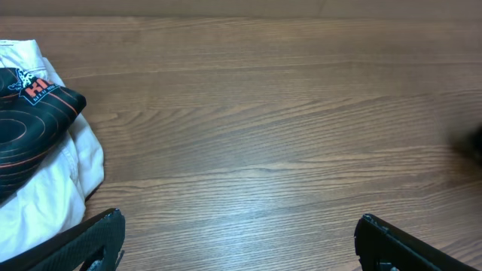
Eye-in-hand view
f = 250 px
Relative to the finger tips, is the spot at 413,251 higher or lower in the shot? lower
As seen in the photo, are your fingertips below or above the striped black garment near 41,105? below
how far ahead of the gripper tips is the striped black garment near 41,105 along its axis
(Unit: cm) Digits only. 19.6
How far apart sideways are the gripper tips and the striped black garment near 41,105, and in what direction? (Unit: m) left: 0.232
